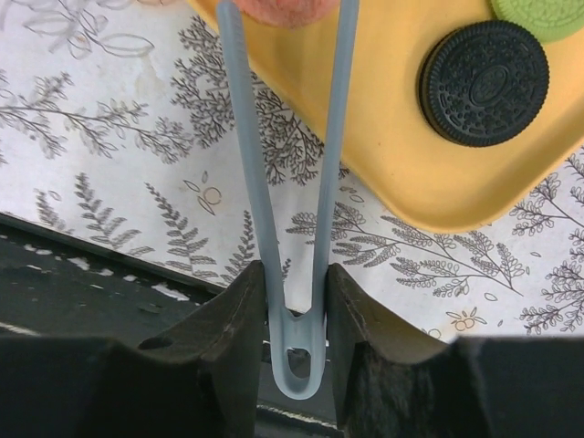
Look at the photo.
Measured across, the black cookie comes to 5 centimeters.
